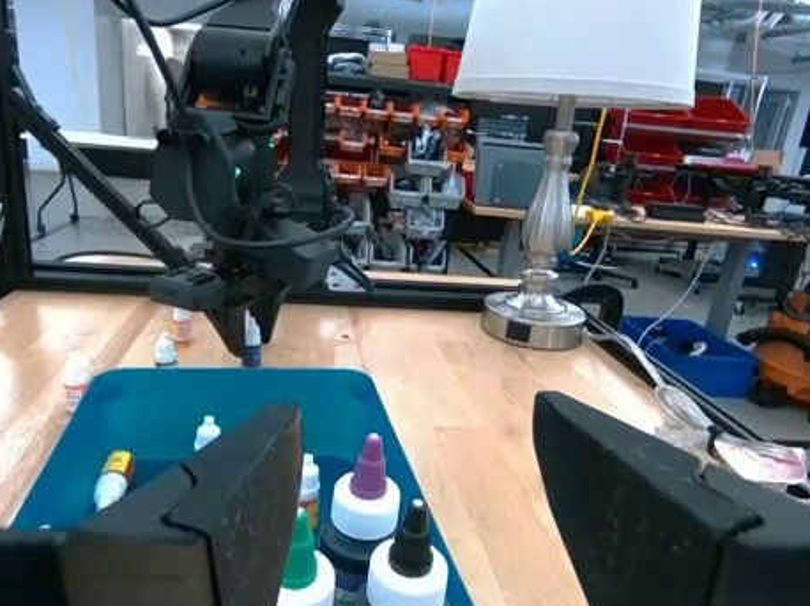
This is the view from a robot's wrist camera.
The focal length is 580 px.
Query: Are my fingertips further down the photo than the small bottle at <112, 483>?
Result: nope
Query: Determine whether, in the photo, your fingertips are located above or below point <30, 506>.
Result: above
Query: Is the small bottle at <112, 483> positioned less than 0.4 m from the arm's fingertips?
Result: yep
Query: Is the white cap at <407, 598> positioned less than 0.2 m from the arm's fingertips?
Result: yep
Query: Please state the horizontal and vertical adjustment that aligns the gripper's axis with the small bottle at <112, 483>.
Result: 0.164 m to the left and 0.164 m down
